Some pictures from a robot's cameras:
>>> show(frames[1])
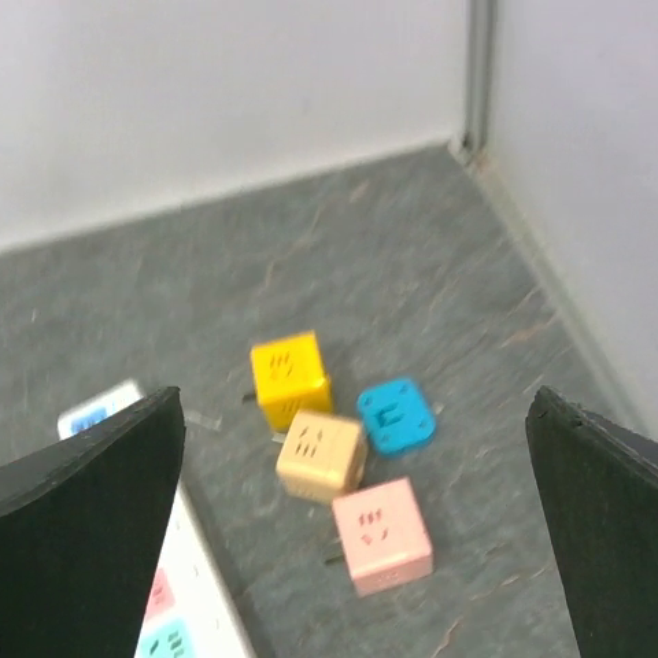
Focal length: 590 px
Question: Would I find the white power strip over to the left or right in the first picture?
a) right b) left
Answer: b

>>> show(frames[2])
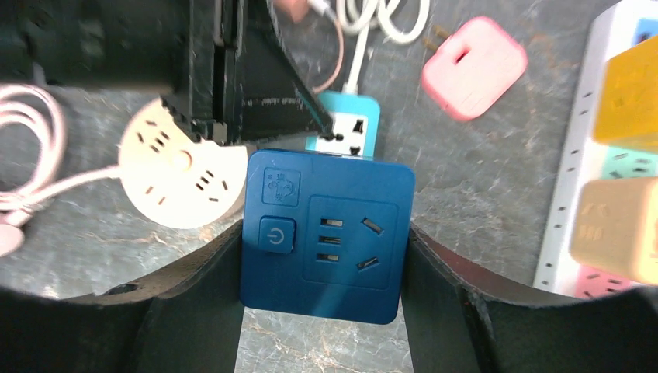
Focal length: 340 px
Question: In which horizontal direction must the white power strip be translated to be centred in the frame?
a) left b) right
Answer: a

